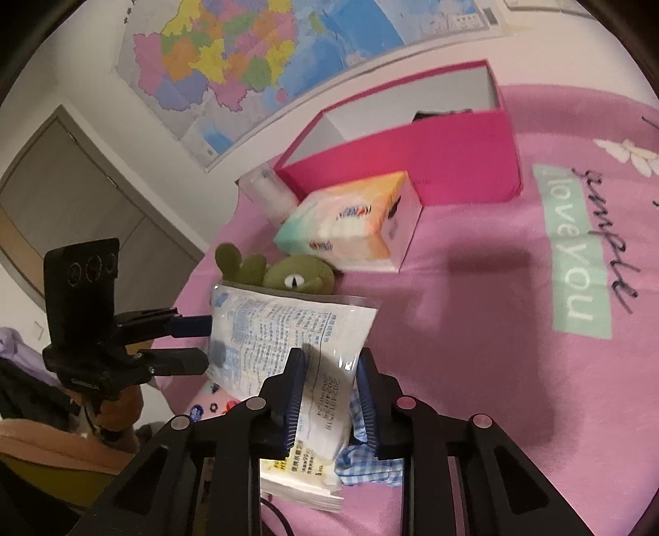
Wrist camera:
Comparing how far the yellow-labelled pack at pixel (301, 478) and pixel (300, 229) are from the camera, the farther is pixel (300, 229).
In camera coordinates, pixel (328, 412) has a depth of 11.8 cm.
